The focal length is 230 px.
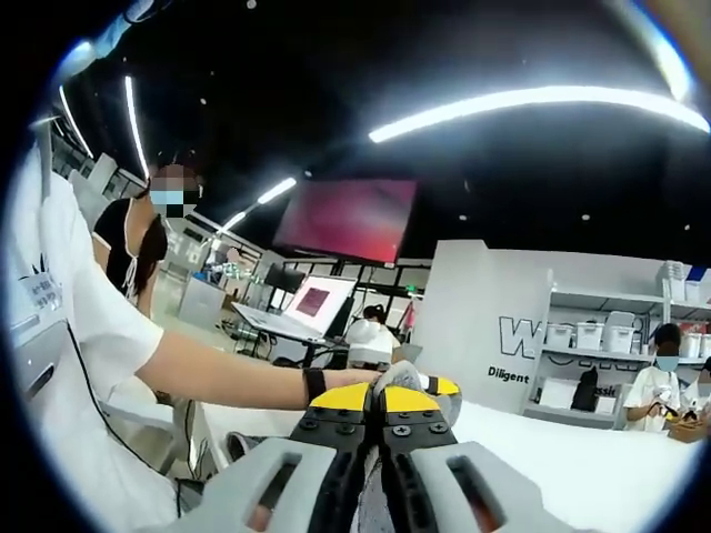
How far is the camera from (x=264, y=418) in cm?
24.6

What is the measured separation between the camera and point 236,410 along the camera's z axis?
23.3cm

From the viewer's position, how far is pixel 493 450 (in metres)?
0.293

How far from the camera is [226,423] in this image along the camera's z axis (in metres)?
0.196
